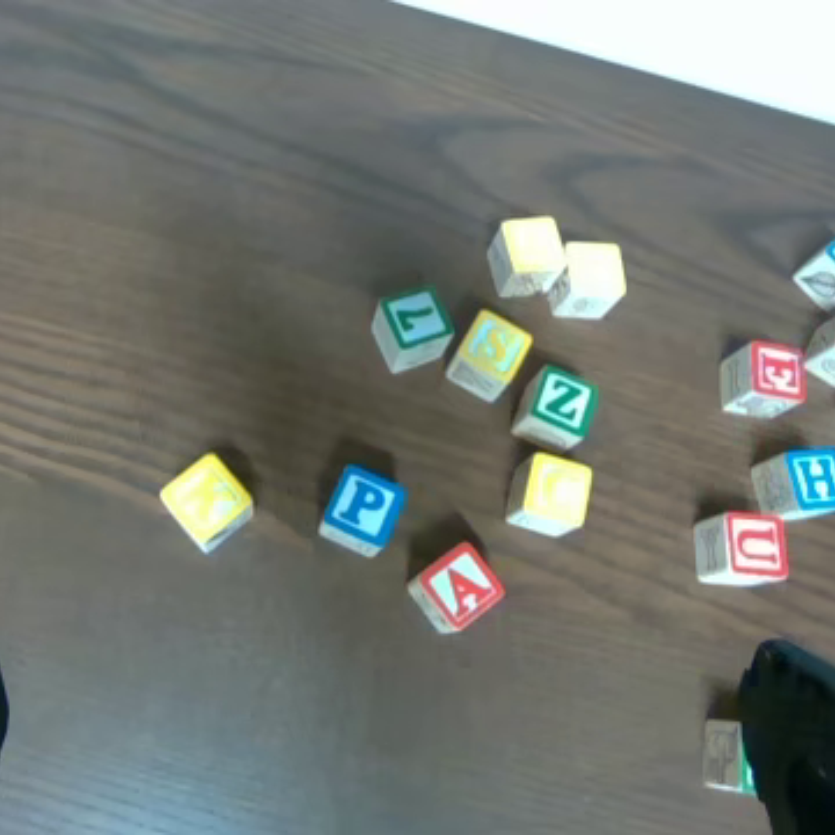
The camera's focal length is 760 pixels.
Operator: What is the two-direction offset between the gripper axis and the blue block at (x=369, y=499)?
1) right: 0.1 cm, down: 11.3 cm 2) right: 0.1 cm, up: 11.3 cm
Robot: 1) right: 0.1 cm, down: 11.3 cm
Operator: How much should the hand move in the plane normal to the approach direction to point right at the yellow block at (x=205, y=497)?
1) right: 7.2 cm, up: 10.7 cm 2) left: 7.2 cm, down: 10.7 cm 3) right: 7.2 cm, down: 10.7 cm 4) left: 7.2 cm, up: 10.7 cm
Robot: 2) left: 7.2 cm, down: 10.7 cm
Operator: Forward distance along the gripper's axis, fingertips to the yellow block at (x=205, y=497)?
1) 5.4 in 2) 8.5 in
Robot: 2) 8.5 in
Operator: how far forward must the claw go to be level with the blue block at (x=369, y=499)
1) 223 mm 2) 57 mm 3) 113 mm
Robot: 1) 223 mm
